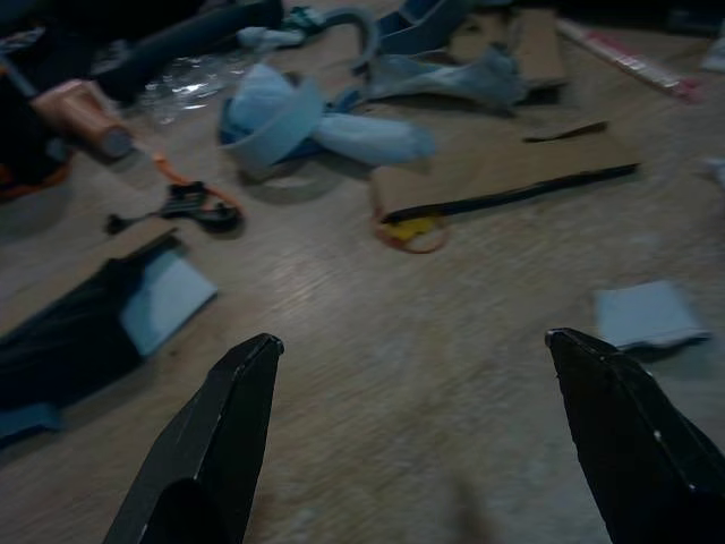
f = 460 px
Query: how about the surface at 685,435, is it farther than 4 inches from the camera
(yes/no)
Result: no
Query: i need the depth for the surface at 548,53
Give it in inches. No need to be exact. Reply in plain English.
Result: About 13 inches.
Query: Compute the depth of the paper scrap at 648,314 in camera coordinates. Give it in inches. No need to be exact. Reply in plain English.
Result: Estimated at 8 inches.
